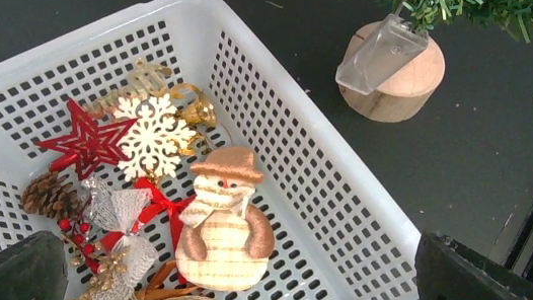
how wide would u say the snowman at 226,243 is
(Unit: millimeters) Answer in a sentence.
The real-world width of the snowman at 226,243 is close to 72 millimeters.
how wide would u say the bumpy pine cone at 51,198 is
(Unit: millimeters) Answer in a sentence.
The real-world width of the bumpy pine cone at 51,198 is close to 46 millimeters.
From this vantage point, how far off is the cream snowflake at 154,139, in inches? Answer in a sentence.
Along the camera's viewing axis, the cream snowflake at 154,139 is 14.7 inches out.
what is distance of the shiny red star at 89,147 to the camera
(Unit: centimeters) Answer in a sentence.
Seen from the camera, the shiny red star at 89,147 lies at a depth of 35.8 centimeters.
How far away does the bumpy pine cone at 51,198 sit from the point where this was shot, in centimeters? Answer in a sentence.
Seen from the camera, the bumpy pine cone at 51,198 lies at a depth of 33.0 centimeters.
